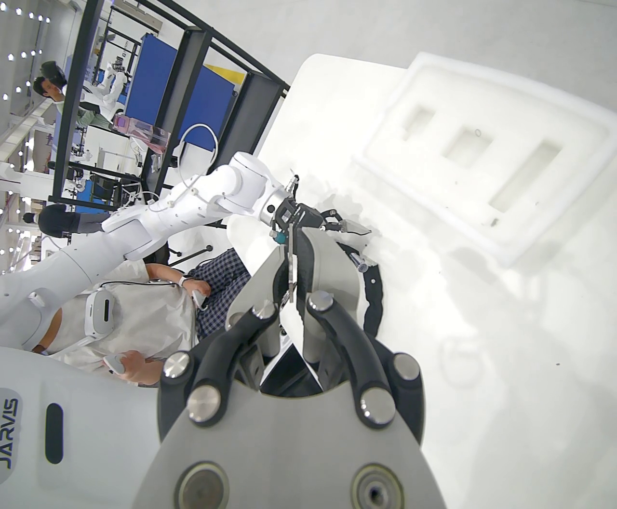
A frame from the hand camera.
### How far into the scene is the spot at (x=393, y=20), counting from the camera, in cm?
107.9

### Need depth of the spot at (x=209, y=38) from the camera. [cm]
75.6

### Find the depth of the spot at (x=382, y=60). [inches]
43.5

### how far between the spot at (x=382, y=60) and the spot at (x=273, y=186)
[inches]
46.1

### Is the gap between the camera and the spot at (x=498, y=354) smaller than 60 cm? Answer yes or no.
Yes.

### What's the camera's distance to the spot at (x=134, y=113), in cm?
152.4

